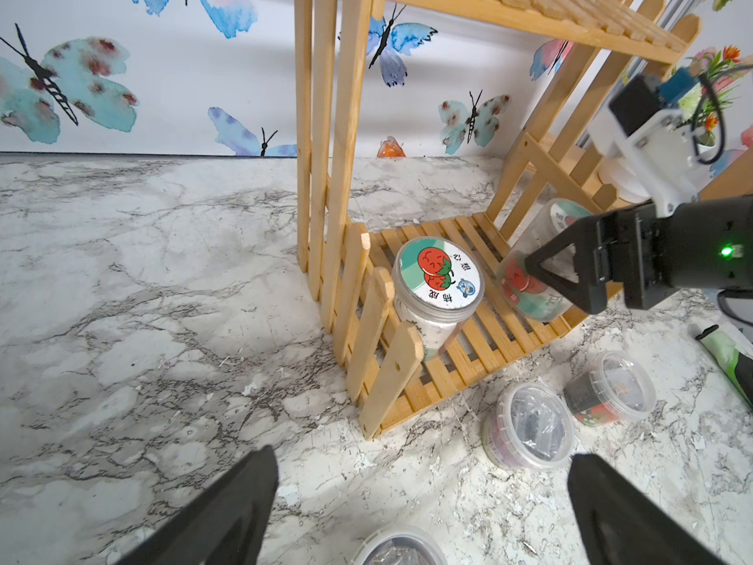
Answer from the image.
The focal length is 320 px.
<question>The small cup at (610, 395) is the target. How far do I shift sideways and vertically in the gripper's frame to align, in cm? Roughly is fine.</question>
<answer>right 19 centimeters, down 14 centimeters</answer>
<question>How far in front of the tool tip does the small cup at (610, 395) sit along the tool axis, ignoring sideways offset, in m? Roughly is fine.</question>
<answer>about 0.17 meters</answer>
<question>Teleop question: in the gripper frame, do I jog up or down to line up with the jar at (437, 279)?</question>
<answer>down</answer>
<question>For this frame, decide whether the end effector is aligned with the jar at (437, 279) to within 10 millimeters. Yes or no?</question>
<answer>no</answer>
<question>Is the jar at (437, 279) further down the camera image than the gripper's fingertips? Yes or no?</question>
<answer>no</answer>
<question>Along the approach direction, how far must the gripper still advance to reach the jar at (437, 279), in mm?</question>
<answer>about 183 millimeters</answer>
